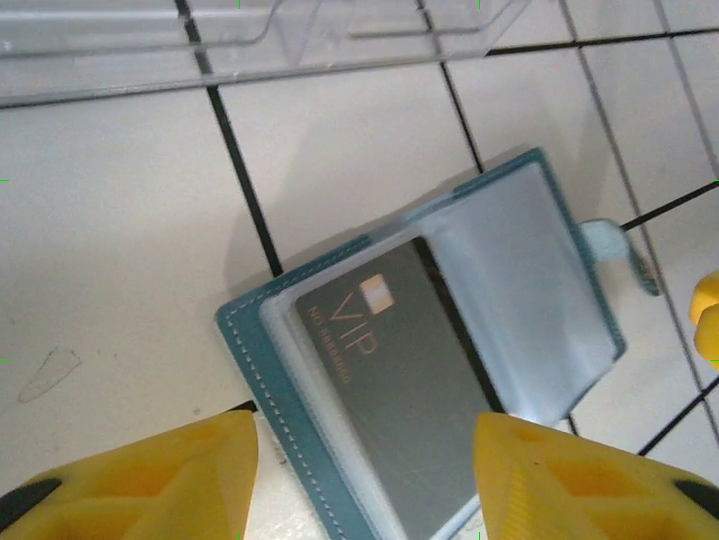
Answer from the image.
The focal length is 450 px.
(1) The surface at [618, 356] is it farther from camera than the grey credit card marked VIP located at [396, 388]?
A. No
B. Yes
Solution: B
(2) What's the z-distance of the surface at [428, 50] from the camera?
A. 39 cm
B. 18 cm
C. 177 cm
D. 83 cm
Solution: B
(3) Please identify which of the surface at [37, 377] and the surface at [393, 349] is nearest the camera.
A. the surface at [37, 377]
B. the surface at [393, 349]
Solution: A
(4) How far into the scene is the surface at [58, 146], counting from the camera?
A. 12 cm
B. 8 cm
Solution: A
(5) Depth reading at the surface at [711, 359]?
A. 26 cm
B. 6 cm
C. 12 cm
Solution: C
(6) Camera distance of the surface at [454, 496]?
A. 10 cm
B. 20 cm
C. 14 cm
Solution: C
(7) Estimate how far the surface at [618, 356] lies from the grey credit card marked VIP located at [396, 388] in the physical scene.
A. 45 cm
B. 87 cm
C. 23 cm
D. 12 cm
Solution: D
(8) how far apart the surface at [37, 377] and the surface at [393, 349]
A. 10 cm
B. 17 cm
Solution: A
